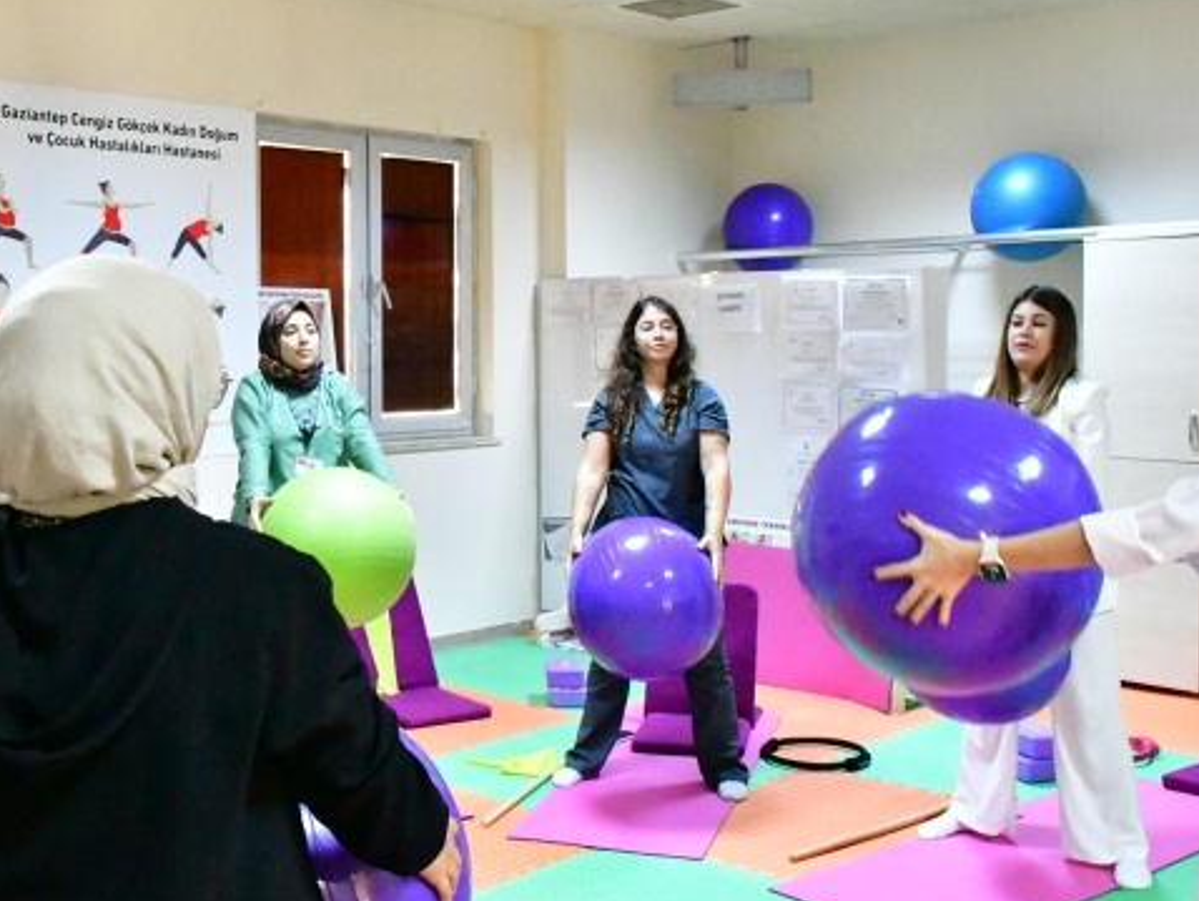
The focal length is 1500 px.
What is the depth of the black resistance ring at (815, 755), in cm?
501.6
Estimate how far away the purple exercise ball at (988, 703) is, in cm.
304.1
